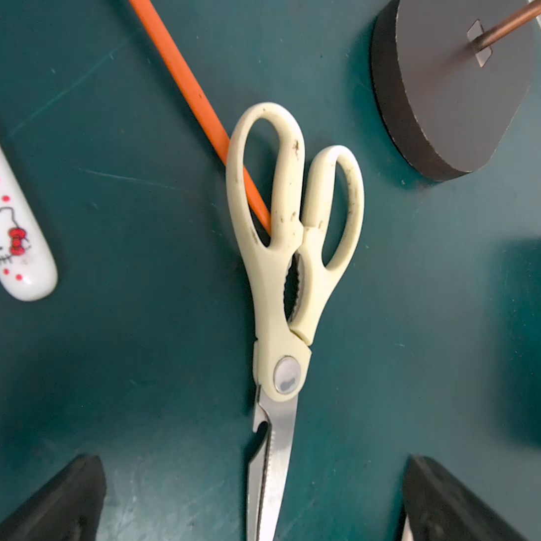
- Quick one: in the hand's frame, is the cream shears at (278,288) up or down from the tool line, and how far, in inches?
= up: 0.9
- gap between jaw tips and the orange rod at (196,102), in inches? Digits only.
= 5.2
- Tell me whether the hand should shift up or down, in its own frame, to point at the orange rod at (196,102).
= up
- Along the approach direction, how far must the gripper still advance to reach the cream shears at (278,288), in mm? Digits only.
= 65
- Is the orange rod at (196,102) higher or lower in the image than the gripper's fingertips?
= higher
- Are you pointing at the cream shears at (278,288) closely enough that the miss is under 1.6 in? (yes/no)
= yes
